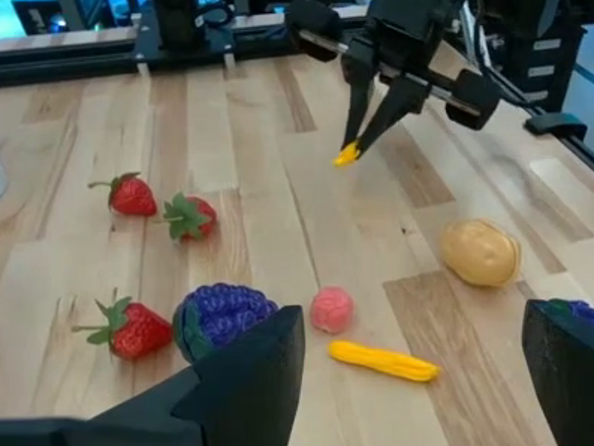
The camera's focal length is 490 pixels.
> Would the fingers be to the right of the pink ball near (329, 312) in this picture?
Yes
> Will the fingertips stop short of the pink ball if the gripper is pushed forward 0.09 m?
Yes
